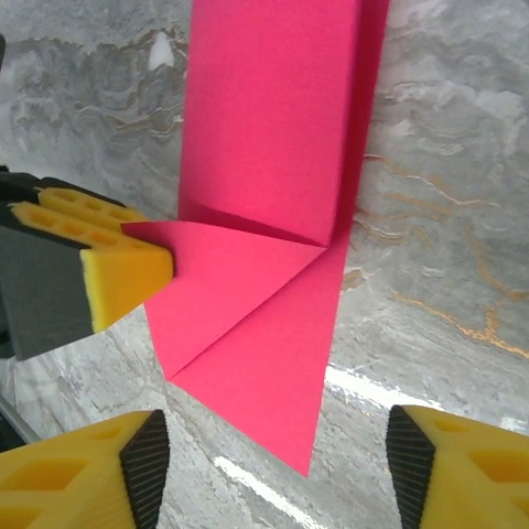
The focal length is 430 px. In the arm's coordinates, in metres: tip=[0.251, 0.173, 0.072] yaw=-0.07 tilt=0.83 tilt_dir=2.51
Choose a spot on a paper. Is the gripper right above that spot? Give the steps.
Paper: pixel (282, 71)
Where the gripper would land: (405, 367)
Offset right in the image ≈ -0.042 m
Offset up in the image ≈ 0.103 m
Image right, in the arm's axes = (cos(yaw), sin(yaw)) = (cos(-0.07), sin(-0.07)) = (0.998, -0.070)
Image up, in the arm's axes = (-sin(yaw), cos(yaw)) = (0.070, 0.998)
Move = offset right × image right + offset up × image up = -0.042 × (0.998, -0.070) + 0.103 × (0.070, 0.998) = (-0.035, 0.106) m
New position = tip + move = (0.251, 0.173) + (-0.035, 0.106) = (0.216, 0.279) m
Distance to move = √((-0.035)² + 0.106²) = 0.112 m
Lined up (within 0.02 m)? 0.112 ≥ 0.02, so no
